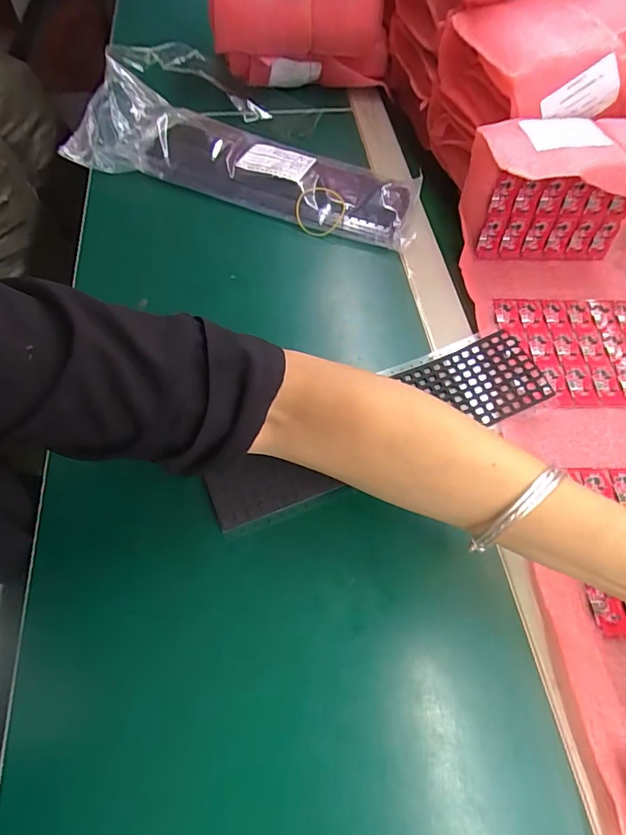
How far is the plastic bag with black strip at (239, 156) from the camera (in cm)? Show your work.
Endpoints: (87, 105), (412, 237)
Physical size ~ 36.3 cm
Size in the image = sqrt((412 - 87)**2 + (237 - 105)**2) = 351 px
Focal length ~ 460 px
Distance from the camera = focal length * physical size / size in the image = 460 * 36.3 / 351 = 47.6 cm
